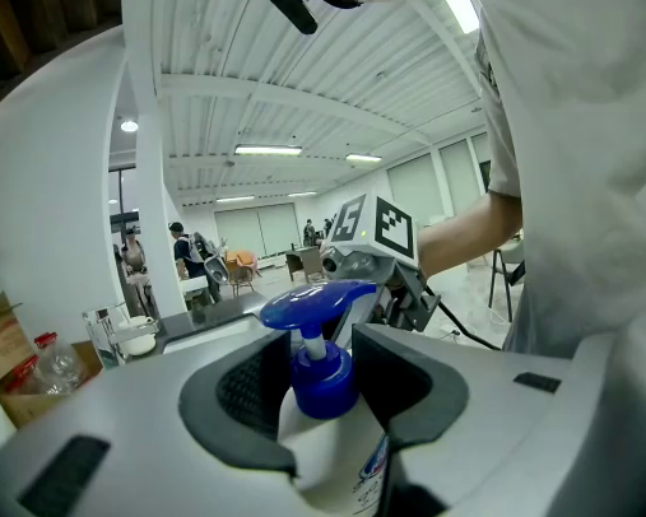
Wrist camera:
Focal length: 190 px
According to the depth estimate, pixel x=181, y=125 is 1.8 metres from the camera.
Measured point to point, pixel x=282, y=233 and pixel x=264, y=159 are 1.9 metres apart.
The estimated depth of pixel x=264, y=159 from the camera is 3.5 metres.
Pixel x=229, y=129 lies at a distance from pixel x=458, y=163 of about 4.9 metres.
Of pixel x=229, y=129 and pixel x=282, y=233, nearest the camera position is pixel x=229, y=129.
